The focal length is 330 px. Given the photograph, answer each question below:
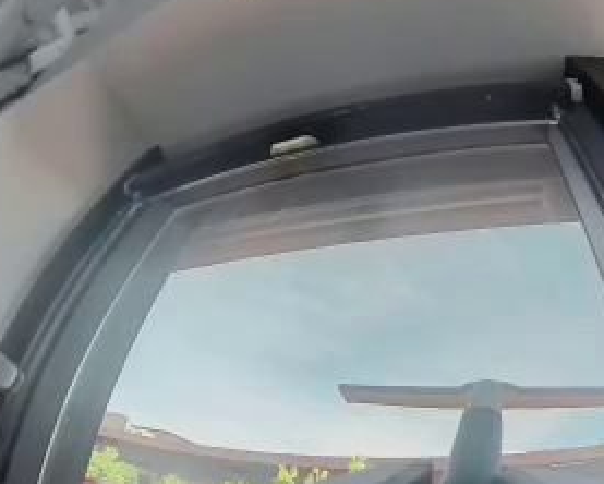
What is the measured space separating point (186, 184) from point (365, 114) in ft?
1.129

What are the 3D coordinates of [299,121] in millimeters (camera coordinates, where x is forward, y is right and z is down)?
(521, -10, -178)

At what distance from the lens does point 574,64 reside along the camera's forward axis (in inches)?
14.10

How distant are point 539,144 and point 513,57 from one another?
0.489 ft

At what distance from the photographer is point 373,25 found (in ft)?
1.631

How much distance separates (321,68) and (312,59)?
0.067 feet

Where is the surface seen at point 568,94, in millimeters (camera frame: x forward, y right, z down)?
(321, 307, -211)

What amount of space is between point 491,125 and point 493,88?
1.97 inches

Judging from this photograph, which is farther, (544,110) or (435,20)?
(435,20)

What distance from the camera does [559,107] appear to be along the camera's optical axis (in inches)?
13.03

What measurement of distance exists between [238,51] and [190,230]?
0.365 meters

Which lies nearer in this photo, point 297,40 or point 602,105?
point 602,105

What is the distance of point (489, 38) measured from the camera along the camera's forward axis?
43.3cm

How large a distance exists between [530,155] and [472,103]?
15.3cm

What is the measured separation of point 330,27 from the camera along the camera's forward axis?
0.525 metres

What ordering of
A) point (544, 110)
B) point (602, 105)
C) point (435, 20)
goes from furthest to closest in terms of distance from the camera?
point (435, 20) → point (544, 110) → point (602, 105)

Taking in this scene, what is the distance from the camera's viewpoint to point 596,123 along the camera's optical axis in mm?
273

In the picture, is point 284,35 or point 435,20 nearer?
point 435,20

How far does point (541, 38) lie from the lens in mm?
394

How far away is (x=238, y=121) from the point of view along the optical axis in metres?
0.703

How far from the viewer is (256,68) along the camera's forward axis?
0.617 meters

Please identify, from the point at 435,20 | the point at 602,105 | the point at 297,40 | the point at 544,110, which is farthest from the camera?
the point at 297,40

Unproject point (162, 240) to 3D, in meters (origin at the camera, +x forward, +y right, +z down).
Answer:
(0.745, -0.288, -0.008)
